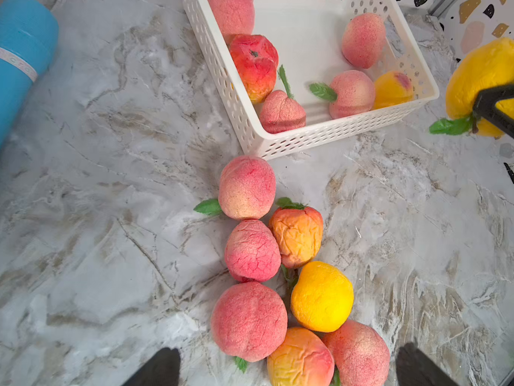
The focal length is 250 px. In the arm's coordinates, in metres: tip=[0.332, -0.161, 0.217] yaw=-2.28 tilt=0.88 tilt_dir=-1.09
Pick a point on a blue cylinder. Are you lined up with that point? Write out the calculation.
Blue cylinder: at (19, 37)
Where the gripper would land if it went straight down: (219, 328)
Offset right in the image ≈ -0.196 m
Offset up in the image ≈ 0.233 m
Image right, in the arm's axes = (cos(yaw), sin(yaw)) = (cos(-2.28), sin(-2.28)) = (-0.651, -0.759)
Image up, in the arm's axes = (-sin(yaw), cos(yaw)) = (0.759, -0.651)
Move = offset right × image right + offset up × image up = -0.196 × (-0.651, -0.759) + 0.233 × (0.759, -0.651) = (0.304, -0.003) m
Target = tip + move = (0.332, -0.161) + (0.304, -0.003) = (0.636, -0.164) m
Length of the move = √(0.304² + (-0.003)²) = 0.304 m
Lined up (within 0.02 m)? 0.304 ≥ 0.02, so no
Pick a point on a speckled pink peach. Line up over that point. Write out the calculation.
Speckled pink peach: at (253, 260)
Where the gripper would land if it went straight down: (219, 328)
Offset right in the image ≈ 0.026 m
Offset up in the image ≈ 0.057 m
Image right, in the arm's axes = (cos(yaw), sin(yaw)) = (cos(-2.28), sin(-2.28)) = (-0.651, -0.759)
Image up, in the arm's axes = (-sin(yaw), cos(yaw)) = (0.759, -0.651)
Move = offset right × image right + offset up × image up = 0.026 × (-0.651, -0.759) + 0.057 × (0.759, -0.651) = (0.026, -0.057) m
Target = tip + move = (0.332, -0.161) + (0.026, -0.057) = (0.358, -0.218) m
Length of the move = √(0.026² + (-0.057)²) = 0.063 m
Already lined up (within 0.02 m)? 0.063 ≥ 0.02, so no
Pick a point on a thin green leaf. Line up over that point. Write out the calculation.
Thin green leaf: at (321, 89)
Where the gripper would land if it went straight down: (219, 328)
Offset right in the image ≈ 0.129 m
Offset up in the image ≈ 0.311 m
Image right, in the arm's axes = (cos(yaw), sin(yaw)) = (cos(-2.28), sin(-2.28)) = (-0.651, -0.759)
Image up, in the arm's axes = (-sin(yaw), cos(yaw)) = (0.759, -0.651)
Move = offset right × image right + offset up × image up = 0.129 × (-0.651, -0.759) + 0.311 × (0.759, -0.651) = (0.152, -0.300) m
Target = tip + move = (0.332, -0.161) + (0.152, -0.300) = (0.484, -0.461) m
Length of the move = √(0.152² + (-0.300)²) = 0.336 m
Already lined up (within 0.02 m)? 0.336 ≥ 0.02, so no
